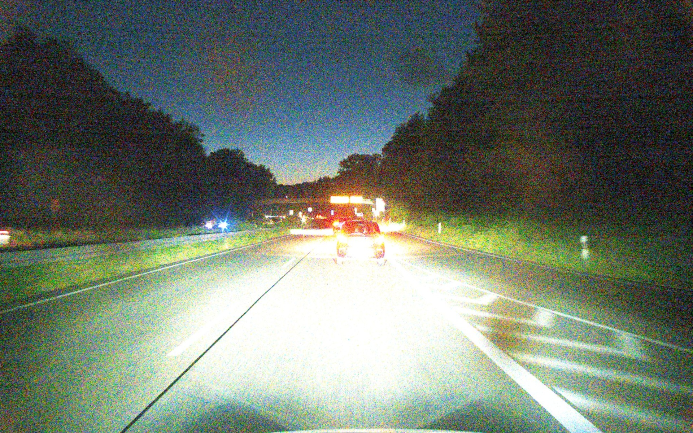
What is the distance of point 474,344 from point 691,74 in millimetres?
12823

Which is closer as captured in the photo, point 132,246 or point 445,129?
point 132,246

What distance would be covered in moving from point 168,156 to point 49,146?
89.5ft

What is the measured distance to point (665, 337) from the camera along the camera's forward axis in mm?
8032

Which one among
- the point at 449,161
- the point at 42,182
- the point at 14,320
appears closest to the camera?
the point at 14,320

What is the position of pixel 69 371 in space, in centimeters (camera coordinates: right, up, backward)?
(-280, -149, -577)

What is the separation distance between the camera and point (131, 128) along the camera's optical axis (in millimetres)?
79230

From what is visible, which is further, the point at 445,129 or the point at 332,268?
the point at 445,129

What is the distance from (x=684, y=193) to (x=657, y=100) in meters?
2.88

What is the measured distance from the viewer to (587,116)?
75.5ft

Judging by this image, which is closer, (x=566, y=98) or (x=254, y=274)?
(x=254, y=274)

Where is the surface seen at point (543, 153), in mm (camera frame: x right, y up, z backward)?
(8039, 2361, -24486)

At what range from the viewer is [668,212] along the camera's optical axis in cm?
2064

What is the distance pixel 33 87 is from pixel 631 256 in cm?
4587

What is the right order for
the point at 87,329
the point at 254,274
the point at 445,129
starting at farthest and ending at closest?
the point at 445,129 > the point at 254,274 > the point at 87,329

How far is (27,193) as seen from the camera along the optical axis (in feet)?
163

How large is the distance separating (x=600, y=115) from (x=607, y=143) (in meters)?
1.56

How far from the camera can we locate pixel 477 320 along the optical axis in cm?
910

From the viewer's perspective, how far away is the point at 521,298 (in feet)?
38.7

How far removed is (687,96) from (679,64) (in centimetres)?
121

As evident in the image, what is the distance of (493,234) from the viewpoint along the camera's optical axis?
101 ft

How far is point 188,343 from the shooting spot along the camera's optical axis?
700cm

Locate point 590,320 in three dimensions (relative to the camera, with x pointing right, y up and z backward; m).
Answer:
(3.79, -1.64, -9.26)
